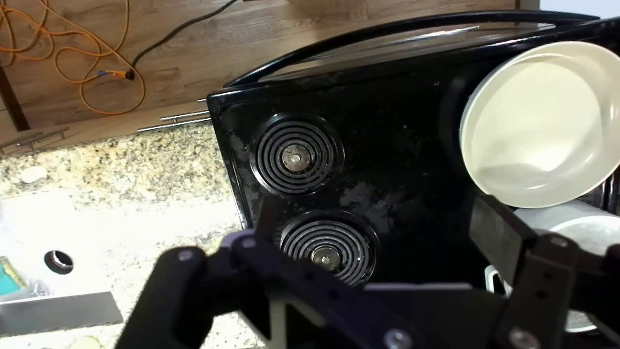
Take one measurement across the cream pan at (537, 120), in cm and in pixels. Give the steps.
True size ≈ 27.5 cm
Opposite edges: (539, 46), (539, 207)
Size in the image = 207 − 46 = 161 px
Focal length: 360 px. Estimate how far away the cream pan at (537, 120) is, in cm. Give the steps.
Depth = focal length × true size ÷ size in the image = 360 × 27.5 ÷ 161 = 61.5 cm
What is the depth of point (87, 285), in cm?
89.1
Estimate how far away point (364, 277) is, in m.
0.782
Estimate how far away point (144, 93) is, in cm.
144.3
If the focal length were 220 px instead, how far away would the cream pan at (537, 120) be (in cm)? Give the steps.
Depth = focal length × true size ÷ size in the image = 220 × 27.5 ÷ 161 = 37.6 cm
